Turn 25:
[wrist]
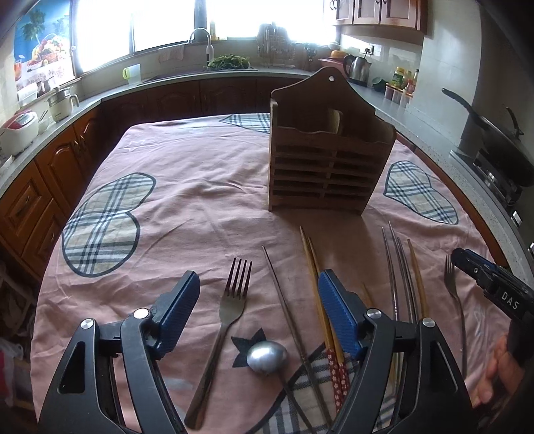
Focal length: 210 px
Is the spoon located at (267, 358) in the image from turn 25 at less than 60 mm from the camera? no
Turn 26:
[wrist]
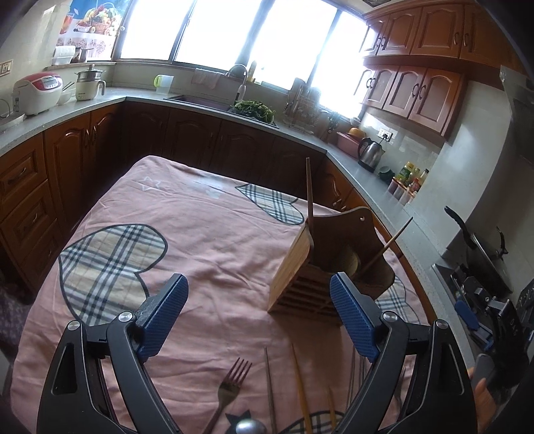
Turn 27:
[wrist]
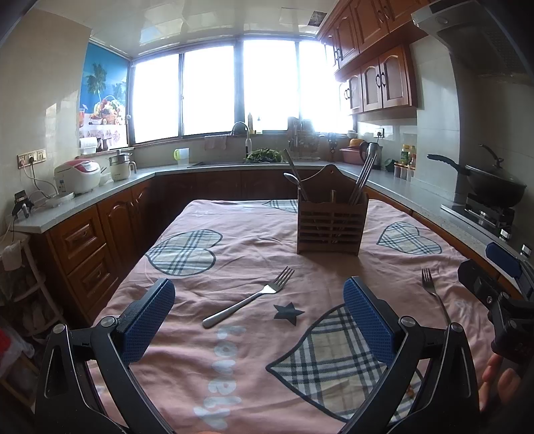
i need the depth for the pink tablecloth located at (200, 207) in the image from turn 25 ~267 mm
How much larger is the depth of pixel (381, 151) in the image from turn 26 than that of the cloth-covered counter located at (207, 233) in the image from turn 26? ~891 mm
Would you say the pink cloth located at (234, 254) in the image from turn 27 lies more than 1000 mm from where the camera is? no
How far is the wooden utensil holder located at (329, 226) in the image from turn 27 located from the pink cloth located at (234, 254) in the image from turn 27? ~204 mm
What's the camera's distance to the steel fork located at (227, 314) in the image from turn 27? ~269 mm
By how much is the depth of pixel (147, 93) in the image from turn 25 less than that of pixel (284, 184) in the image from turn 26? 449 mm
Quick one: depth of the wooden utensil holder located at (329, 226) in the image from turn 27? ~399 mm
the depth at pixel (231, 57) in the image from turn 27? ~1767 mm
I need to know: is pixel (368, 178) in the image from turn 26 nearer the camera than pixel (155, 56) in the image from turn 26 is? yes
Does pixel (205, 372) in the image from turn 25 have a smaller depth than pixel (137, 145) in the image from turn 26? yes
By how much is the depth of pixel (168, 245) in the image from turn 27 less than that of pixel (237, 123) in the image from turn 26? 712 mm
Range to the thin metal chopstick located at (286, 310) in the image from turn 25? ~179 mm
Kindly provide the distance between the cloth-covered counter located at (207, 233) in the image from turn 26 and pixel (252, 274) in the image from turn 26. ~113 mm
